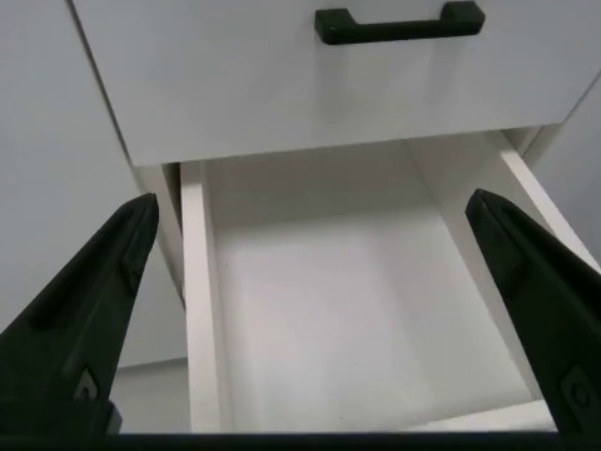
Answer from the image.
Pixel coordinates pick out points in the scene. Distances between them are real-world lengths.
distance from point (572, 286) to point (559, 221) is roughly 11.8 inches
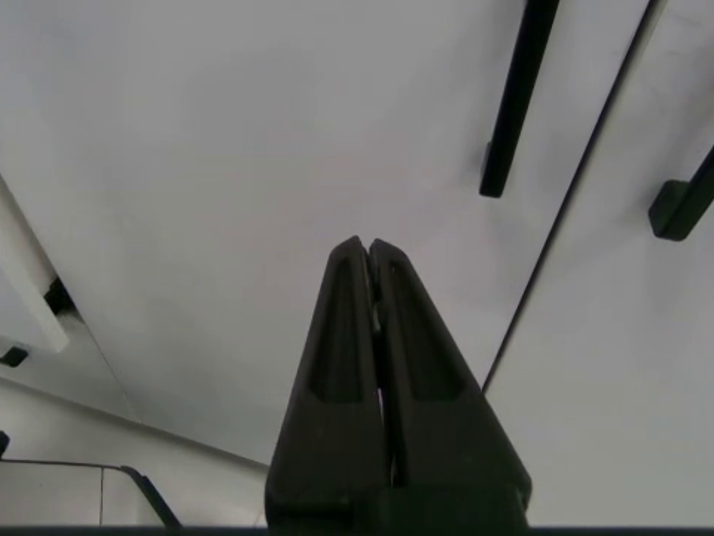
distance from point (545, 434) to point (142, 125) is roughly 14.7 inches
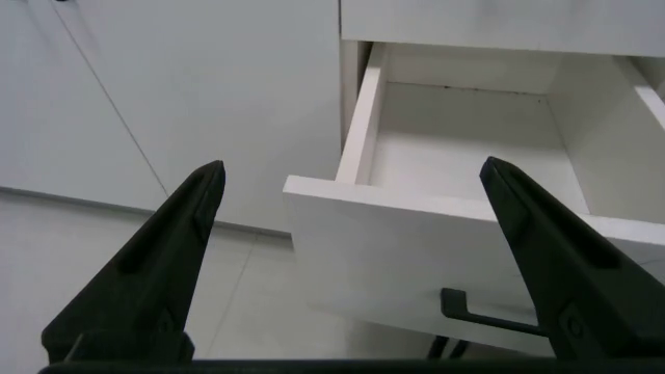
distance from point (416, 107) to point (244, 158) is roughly 12.0 inches
